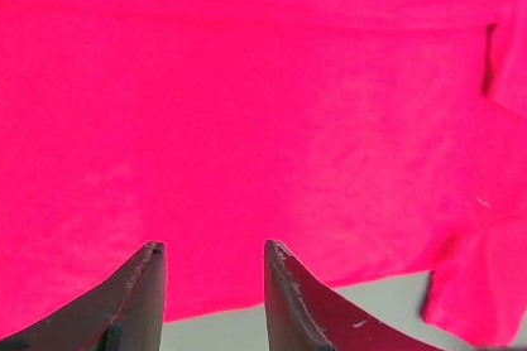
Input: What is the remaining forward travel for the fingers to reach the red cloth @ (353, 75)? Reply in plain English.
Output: The approach depth from the fingertips to the red cloth is about 21.3 cm.
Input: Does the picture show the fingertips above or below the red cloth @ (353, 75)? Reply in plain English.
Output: The fingertips appear below the red cloth @ (353, 75) in the picture.
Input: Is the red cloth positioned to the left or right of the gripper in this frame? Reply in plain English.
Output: The lateral correction needed for the red cloth is to the right.
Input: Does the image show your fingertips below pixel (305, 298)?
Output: No.
